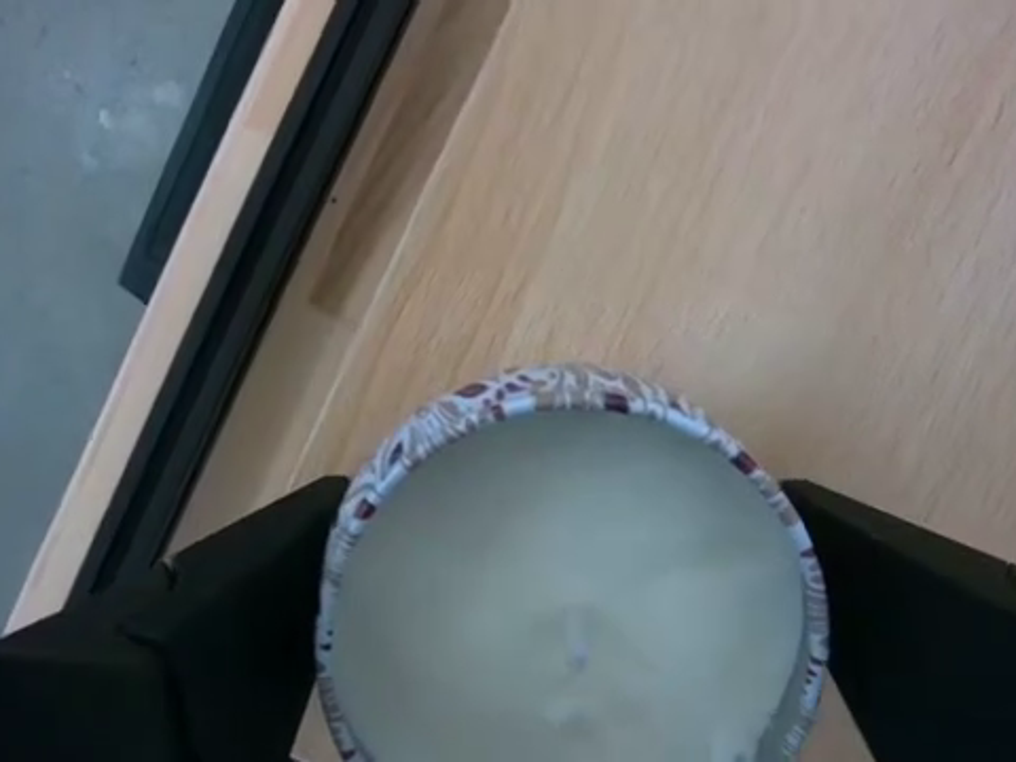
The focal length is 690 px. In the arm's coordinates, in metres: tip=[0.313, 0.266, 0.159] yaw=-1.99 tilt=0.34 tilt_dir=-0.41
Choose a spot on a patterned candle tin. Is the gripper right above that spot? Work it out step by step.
Patterned candle tin: pixel (568, 583)
Going straight down, the gripper lands at: (568, 505)
Gap right in the picture ≈ -0.003 m
Gap up in the picture ≈ -0.003 m
Picture right, in the arm's axes = (cos(yaw), sin(yaw)) = (cos(-1.99), sin(-1.99)) = (-0.407, -0.913)
Picture up, in the arm's axes = (-sin(yaw), cos(yaw)) = (0.913, -0.407)
Move = gap right × picture right + gap up × picture up = -0.003 × (-0.407, -0.913) + (-0.003) × (0.913, -0.407) = (-0.002, 0.004) m
New position = tip + move = (0.313, 0.266) + (-0.002, 0.004) = (0.311, 0.270) m
Length of the move = √((-0.002)² + 0.004²) = 0.004 m
Lined up (within 0.02 m)? 0.004 < 0.02, so yes
